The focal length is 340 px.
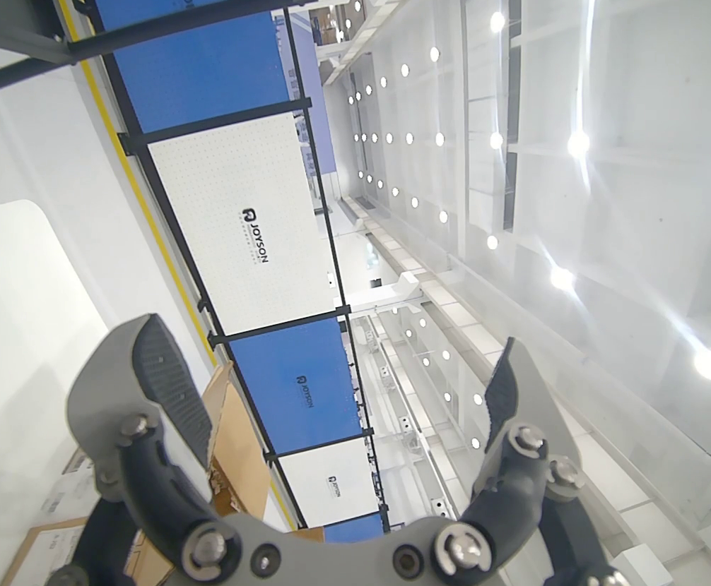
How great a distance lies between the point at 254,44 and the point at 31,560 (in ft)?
8.590

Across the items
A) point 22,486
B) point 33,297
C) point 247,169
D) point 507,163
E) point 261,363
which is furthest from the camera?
point 507,163

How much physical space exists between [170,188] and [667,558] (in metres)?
6.727

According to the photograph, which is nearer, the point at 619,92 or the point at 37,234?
the point at 37,234

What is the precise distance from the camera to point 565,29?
3.349 meters

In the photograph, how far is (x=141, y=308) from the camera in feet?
6.403

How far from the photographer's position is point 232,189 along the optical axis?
2.459 meters

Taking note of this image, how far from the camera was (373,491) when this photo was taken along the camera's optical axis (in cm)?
400.0

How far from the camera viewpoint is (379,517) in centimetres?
414.3

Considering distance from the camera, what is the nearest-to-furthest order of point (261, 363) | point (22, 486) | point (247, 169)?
point (22, 486), point (247, 169), point (261, 363)

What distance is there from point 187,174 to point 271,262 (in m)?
0.861

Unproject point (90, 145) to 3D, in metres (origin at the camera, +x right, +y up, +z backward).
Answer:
(-1.478, 0.831, -1.815)

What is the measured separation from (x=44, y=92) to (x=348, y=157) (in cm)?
708.0

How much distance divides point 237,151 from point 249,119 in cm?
22.1

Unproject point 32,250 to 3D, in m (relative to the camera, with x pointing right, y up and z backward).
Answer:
(-0.453, 0.063, -0.436)

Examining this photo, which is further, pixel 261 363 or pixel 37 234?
pixel 261 363

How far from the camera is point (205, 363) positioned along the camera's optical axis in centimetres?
264.9

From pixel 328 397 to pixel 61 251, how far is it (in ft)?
10.080

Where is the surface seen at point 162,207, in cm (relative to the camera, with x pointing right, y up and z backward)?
(-142.5, 63.4, -244.7)

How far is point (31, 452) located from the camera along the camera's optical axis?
0.348 meters

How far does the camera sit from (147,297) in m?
2.046

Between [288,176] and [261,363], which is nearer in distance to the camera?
[288,176]

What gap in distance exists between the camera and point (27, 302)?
405mm
